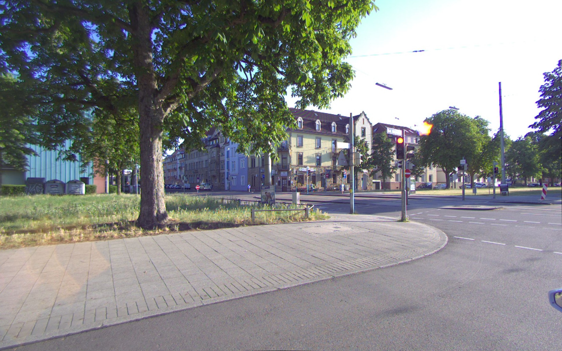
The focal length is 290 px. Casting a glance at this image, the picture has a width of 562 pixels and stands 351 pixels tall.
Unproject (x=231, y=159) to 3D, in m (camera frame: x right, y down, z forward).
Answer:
(-13.05, -4.45, 72.57)

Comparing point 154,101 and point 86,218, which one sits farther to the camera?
point 86,218

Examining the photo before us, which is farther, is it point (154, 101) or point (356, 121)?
point (356, 121)

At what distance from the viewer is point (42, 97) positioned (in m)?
9.35

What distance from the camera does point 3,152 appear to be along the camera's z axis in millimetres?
24114

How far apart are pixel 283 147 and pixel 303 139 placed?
514 cm

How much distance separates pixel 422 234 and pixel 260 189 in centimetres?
789

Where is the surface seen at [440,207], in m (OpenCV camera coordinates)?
(8.43, 1.54, 15.47)

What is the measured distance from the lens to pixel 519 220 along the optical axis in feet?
34.8

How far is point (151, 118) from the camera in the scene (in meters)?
7.57

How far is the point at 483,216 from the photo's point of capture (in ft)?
38.0

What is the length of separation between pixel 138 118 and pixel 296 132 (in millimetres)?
50004

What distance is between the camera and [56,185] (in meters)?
26.8

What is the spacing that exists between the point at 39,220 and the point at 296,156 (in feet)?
162

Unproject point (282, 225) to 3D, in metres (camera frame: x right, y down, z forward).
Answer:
(-0.03, 1.34, 8.43)

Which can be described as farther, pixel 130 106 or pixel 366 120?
pixel 366 120

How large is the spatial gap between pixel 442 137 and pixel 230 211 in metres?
57.8

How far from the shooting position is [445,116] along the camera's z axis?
58.1 meters

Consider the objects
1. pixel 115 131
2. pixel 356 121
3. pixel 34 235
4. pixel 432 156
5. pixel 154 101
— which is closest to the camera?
pixel 34 235

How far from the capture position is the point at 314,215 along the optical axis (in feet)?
35.0

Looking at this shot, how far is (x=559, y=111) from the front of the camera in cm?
2822

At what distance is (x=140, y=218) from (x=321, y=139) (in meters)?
54.4

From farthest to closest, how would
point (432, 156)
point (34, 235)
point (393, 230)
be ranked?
point (432, 156) → point (393, 230) → point (34, 235)
